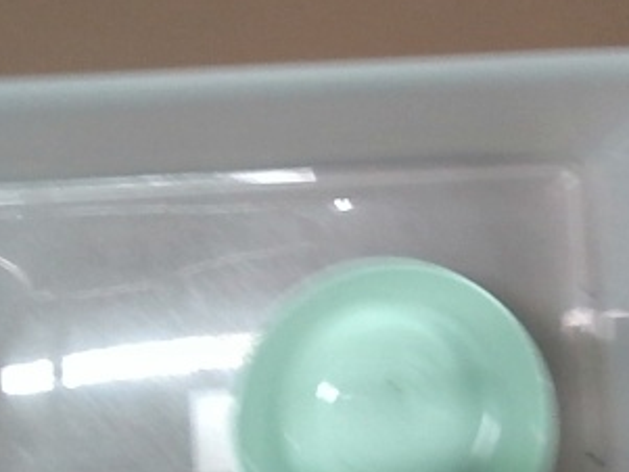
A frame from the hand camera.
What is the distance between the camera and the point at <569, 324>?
33.9 centimetres
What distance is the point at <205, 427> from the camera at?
34.4 centimetres
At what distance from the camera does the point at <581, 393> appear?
33.4 centimetres
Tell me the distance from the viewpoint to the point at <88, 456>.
34.6 centimetres
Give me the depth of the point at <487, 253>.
34.7 centimetres
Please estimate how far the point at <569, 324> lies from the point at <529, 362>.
3.4 centimetres
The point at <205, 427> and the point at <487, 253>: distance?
14.0 centimetres
